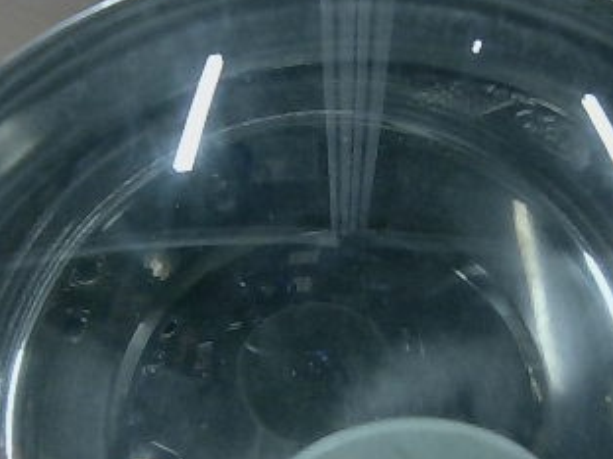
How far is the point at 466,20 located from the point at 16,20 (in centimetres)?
17.3

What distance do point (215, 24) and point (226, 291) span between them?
0.293ft

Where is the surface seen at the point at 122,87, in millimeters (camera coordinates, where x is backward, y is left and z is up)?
(-195, 39, 30)

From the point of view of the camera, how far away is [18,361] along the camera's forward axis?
22.5 cm

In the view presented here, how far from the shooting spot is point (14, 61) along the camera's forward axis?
0.182m

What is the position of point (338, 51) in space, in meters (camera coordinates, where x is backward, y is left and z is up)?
(-0.203, -0.007, 0.039)

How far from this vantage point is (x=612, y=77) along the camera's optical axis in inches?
7.48

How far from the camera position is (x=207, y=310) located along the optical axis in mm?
258

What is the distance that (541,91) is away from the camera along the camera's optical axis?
0.661 feet

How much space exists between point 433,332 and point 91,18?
134 mm

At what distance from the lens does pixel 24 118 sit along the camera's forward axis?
0.188 meters

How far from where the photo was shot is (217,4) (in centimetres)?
18.7

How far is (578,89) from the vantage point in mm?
196

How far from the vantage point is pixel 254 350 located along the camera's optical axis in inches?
10.25

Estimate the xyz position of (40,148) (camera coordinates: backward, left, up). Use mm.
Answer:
(-195, 56, 17)

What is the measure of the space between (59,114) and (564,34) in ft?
0.348
